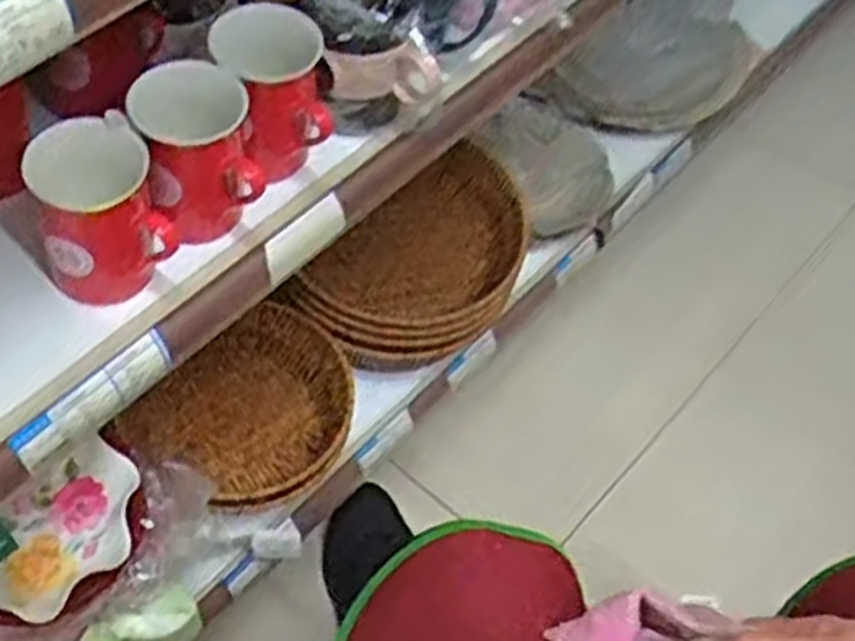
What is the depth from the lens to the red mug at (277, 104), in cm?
71.4
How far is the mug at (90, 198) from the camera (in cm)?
65.9
